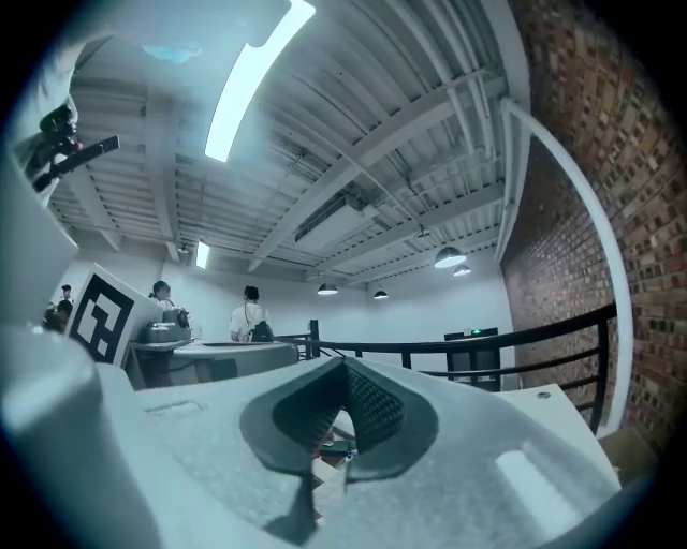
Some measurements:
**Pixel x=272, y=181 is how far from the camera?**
The depth is 6.3 ft.

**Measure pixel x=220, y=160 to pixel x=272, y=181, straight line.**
It comes to 3.5 ft.

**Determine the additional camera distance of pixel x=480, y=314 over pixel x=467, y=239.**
Estimated 2.4 ft.

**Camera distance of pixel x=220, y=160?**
Roughly 3.0 ft from the viewpoint.

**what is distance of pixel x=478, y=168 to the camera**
Maybe 5.7 ft.

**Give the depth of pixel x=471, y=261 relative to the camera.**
It's roughly 16.2 ft from the lens.

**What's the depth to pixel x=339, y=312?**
It's 20.4 ft away.

